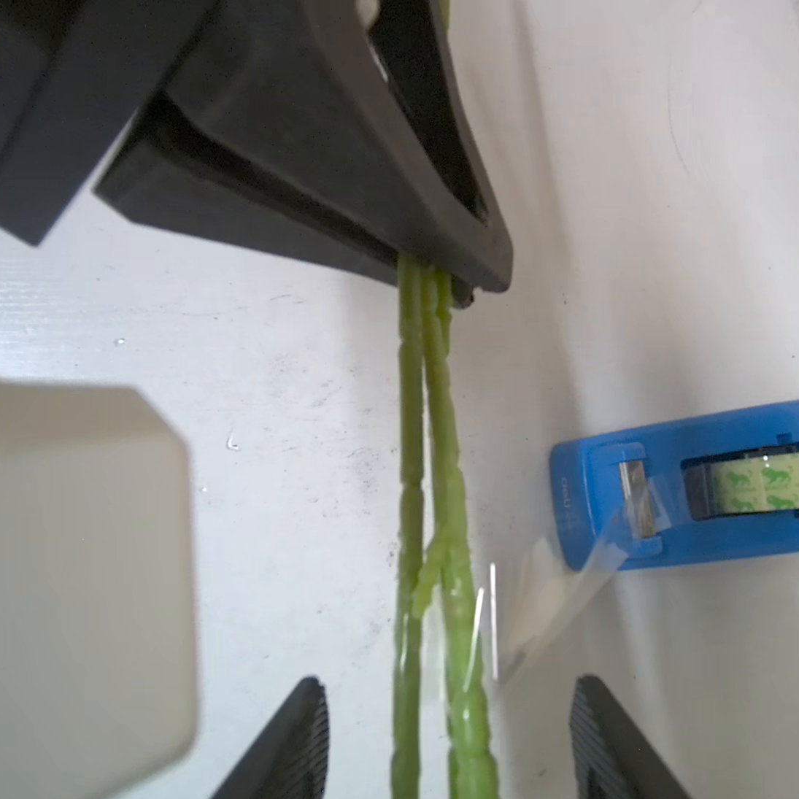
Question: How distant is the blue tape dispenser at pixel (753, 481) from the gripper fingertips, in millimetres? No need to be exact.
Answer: Estimated at 143 millimeters.

